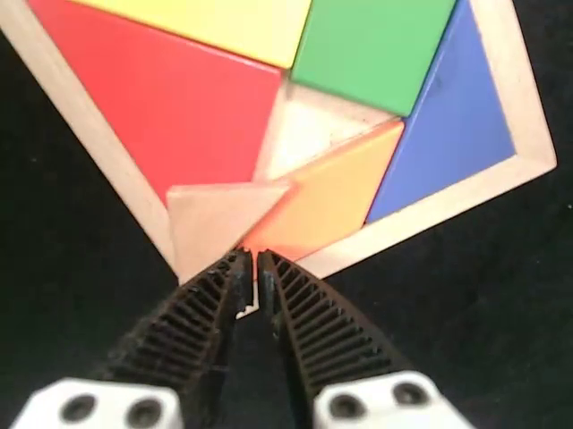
How far off is the tray at 530,117 from whoever took this picture?
[a] 3.1 centimetres
[b] 12.1 centimetres
[c] 6.1 centimetres
=> b
How far away does the tan triangle at 210,219 sit from the point where this was shot?
[a] 4.4 centimetres
[b] 12.2 centimetres
[c] 7.4 centimetres
[d] 2.7 centimetres
=> b
Where along the depth axis is point 197,355, counting from the camera?
[a] 29.6 centimetres
[b] 16.2 centimetres
[c] 54.2 centimetres
[d] 8.8 centimetres
=> d
What's the camera's distance to point 276,353?
[a] 32.6 centimetres
[b] 71.1 centimetres
[c] 14.9 centimetres
=> c
Let me know the depth of point 216,220.
[a] 12.2 centimetres
[b] 25.0 centimetres
=> a
The tray at 530,117 from the tan triangle at 210,219, distance?
[a] 2.5 centimetres
[b] 10.0 centimetres
[c] 5.0 centimetres
[d] 1.3 centimetres
=> b
Estimate how far point 216,220 lies from point 197,355 in the physical scene.
[a] 6.7 centimetres
[b] 4.4 centimetres
[c] 10.1 centimetres
=> b
